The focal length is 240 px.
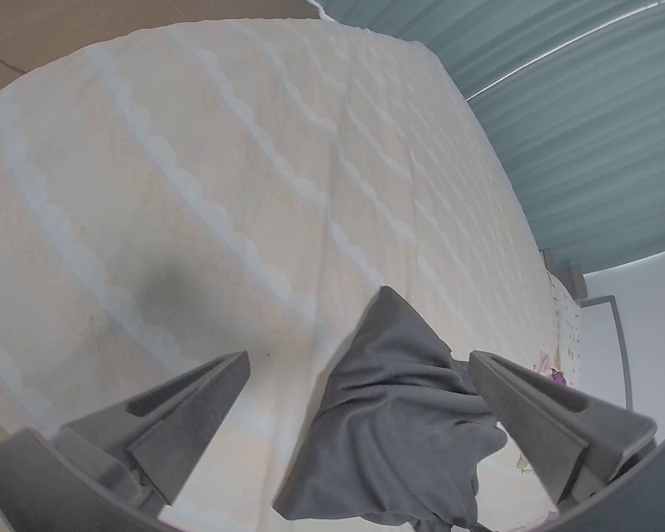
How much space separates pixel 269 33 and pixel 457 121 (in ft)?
2.11

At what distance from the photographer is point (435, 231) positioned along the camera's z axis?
31.3 centimetres

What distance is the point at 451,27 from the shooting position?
2.744ft

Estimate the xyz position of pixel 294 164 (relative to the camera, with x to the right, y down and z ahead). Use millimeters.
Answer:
(-33, -84, 189)

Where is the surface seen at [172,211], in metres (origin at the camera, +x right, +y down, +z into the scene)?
(-0.096, -0.030, 0.127)

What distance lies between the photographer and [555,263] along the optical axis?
1498mm

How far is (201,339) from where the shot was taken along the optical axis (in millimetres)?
125

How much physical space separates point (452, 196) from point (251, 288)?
38.3 centimetres

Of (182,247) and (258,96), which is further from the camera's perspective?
(258,96)

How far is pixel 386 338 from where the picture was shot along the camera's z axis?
19.0 cm

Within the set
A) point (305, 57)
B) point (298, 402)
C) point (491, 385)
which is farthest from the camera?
point (305, 57)

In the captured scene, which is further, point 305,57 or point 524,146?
point 524,146

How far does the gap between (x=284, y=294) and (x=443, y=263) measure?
0.777 feet

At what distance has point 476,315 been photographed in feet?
1.14

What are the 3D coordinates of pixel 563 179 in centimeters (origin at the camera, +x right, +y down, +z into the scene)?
(148.2, -52.6, 105.1)

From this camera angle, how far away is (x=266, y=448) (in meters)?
0.13

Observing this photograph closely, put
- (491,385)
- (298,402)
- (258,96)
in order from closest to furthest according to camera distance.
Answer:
1. (491,385)
2. (298,402)
3. (258,96)

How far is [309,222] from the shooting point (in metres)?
0.19

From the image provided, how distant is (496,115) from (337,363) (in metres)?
1.61

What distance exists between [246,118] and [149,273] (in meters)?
0.14

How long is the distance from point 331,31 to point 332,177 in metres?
0.30

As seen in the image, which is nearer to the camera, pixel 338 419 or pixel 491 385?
pixel 491 385

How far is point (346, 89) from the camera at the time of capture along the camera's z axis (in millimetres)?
261
